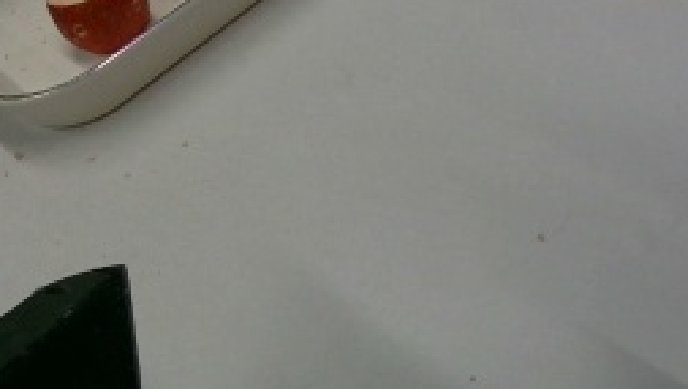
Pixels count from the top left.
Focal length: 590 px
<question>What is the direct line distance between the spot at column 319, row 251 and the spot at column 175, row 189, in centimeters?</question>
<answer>About 4.9 cm apart.</answer>
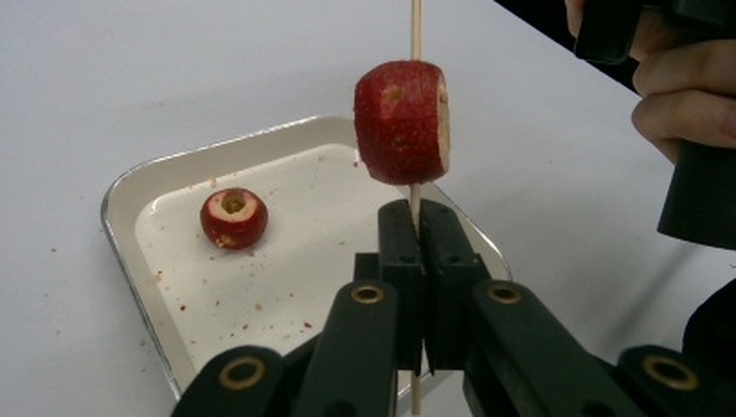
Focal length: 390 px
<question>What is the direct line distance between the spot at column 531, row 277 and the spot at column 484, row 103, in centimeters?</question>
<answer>About 16.8 cm apart.</answer>
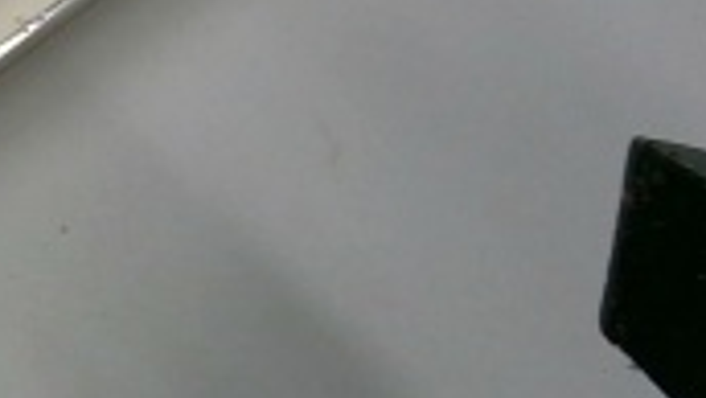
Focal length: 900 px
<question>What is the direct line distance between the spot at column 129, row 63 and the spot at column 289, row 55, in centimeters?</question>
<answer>About 3.1 cm apart.</answer>
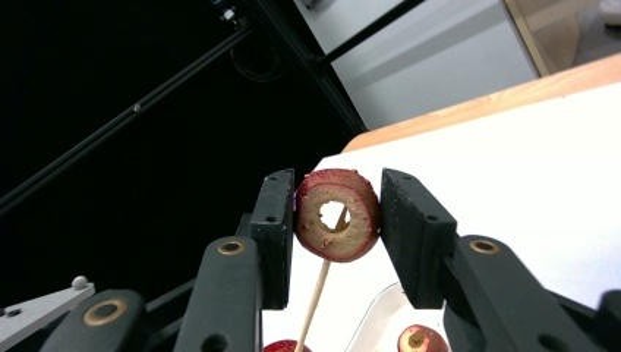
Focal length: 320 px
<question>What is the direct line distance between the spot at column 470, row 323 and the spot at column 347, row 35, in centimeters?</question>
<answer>About 178.0 cm apart.</answer>
